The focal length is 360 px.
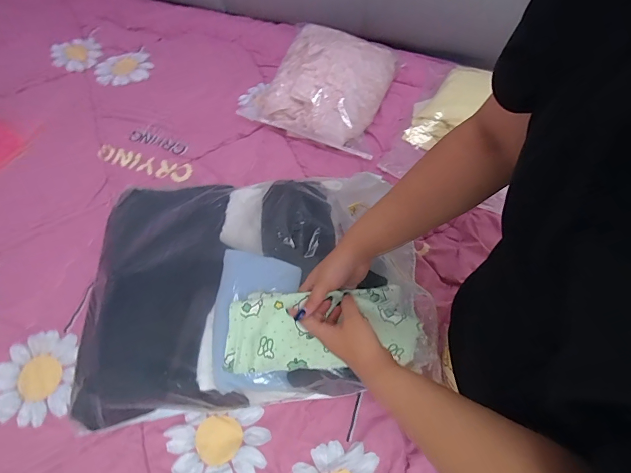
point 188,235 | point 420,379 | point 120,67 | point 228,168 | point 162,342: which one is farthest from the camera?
point 120,67

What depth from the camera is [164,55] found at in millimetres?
1016

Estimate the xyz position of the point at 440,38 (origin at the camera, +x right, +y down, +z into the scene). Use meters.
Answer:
(0.362, -0.575, 1.050)

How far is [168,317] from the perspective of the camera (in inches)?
24.75

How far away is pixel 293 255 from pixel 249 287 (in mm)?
92

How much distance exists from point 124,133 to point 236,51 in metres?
0.38

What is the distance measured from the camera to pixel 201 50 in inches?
40.10

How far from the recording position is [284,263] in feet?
2.03

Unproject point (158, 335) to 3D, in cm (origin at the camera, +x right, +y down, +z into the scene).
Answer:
(-26.9, 17.0, 62.1)

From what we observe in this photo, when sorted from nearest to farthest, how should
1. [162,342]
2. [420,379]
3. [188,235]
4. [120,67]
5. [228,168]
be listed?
1. [420,379]
2. [162,342]
3. [188,235]
4. [228,168]
5. [120,67]

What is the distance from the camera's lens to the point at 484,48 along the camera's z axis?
3.320 ft

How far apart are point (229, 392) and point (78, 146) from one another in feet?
2.38

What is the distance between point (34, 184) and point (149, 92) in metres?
0.36

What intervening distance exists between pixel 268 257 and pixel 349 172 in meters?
0.34

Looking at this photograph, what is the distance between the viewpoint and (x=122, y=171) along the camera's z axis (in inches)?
34.80

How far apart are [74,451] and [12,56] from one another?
1026mm

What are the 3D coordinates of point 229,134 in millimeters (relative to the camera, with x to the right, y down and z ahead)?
(-216, -258, 911)

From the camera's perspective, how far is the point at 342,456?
625mm

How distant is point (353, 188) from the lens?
2.222 feet

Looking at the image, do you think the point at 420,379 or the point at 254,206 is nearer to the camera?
the point at 420,379

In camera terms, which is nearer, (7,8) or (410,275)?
(410,275)

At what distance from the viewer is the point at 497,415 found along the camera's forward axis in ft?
1.02

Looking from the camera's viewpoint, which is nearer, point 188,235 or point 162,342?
point 162,342
